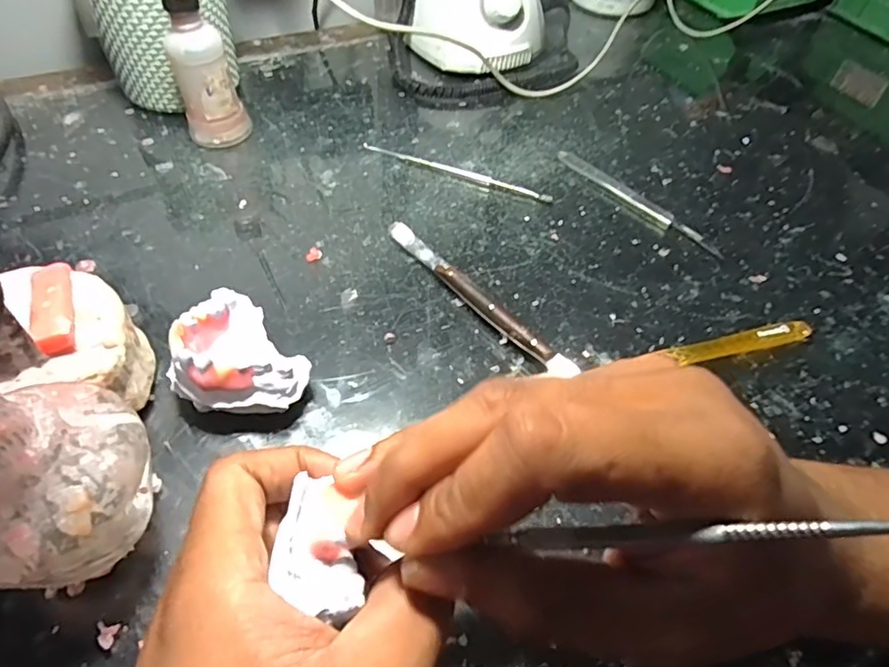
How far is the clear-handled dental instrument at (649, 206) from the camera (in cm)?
38.7
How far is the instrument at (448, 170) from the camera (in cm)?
39.8
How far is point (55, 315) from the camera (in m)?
0.241
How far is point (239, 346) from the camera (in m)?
0.244
